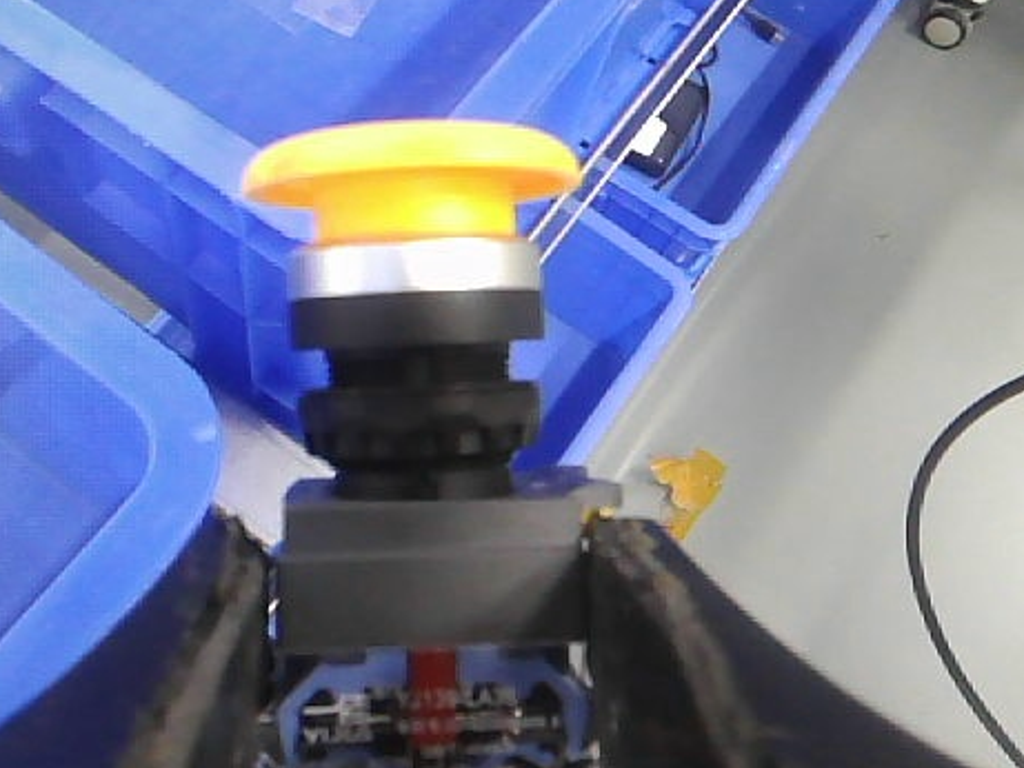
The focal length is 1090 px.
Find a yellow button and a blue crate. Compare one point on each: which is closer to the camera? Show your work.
Yellow button: at (392, 180), depth ≈ 11.5 cm
Blue crate: at (16, 587), depth ≈ 36.7 cm
Compare the depths: 11.5 < 36.7
Closer to the camera: yellow button
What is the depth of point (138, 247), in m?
0.345
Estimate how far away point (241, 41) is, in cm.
47.7
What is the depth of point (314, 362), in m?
0.347
